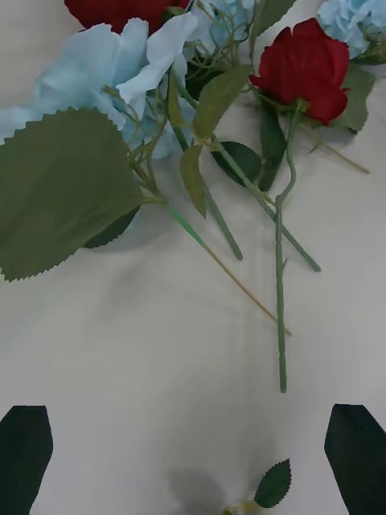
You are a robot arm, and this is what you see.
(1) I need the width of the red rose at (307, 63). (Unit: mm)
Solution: 69
